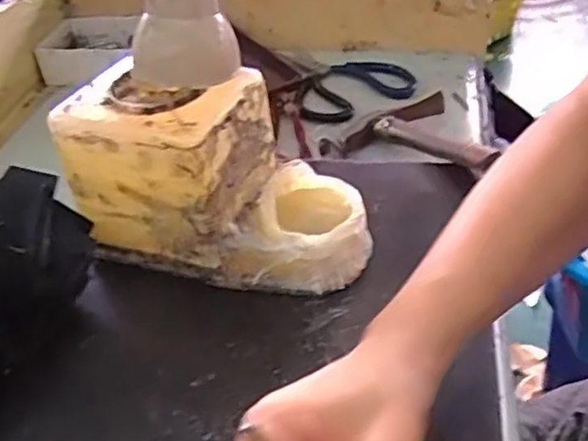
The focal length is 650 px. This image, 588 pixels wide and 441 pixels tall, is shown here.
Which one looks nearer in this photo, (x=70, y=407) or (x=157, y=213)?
(x=70, y=407)

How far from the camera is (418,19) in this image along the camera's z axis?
30.18 inches

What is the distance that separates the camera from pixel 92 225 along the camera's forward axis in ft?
1.568

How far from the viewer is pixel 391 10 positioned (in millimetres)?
771

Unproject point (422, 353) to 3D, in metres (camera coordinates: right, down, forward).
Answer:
(0.056, 0.059, 0.287)

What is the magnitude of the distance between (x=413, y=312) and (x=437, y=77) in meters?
0.501

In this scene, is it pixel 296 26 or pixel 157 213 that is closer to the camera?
pixel 157 213

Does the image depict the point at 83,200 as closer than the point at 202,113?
No

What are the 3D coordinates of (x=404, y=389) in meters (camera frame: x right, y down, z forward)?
(0.045, 0.069, 0.268)

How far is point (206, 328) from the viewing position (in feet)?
1.439

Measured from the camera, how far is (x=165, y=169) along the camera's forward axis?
408 mm

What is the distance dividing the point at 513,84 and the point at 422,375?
2417 millimetres

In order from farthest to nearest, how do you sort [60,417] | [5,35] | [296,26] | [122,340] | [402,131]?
[296,26] → [5,35] → [402,131] → [122,340] → [60,417]

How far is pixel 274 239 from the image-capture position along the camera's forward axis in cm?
43.3

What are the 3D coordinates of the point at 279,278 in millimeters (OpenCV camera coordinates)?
(-10, 39, 444)

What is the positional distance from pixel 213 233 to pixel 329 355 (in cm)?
11.1

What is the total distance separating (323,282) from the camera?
440 millimetres

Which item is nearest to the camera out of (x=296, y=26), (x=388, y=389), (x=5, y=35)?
(x=388, y=389)

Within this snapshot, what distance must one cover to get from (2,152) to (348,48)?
41.2 cm

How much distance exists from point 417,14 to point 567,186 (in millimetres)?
491

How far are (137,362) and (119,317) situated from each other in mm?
48

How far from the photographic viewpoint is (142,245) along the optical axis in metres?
0.469

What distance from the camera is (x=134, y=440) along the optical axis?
375 millimetres
